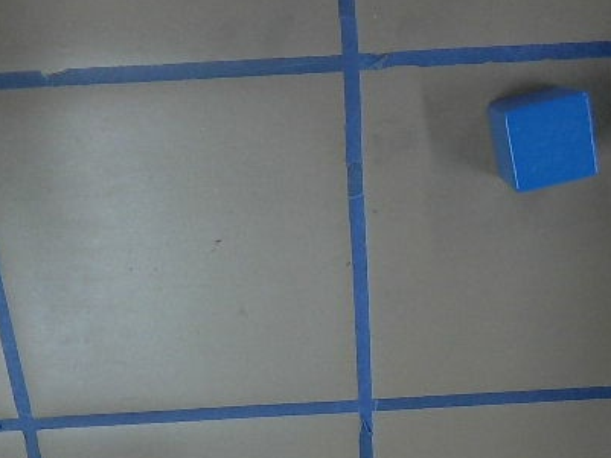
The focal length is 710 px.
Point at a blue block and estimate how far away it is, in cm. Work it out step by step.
Pixel: (543, 130)
Edge pixels: (496, 148), (591, 129)
Apparent size = √((591 − 496)² + (148 − 129)²) = 97 px
Physical size ≈ 5.6 cm
Distance = focal length × physical size ÷ apparent size = 710 × 5.6 ÷ 97 = 41.0 cm
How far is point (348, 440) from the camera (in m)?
0.524
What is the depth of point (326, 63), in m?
0.437
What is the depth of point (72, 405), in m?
0.508
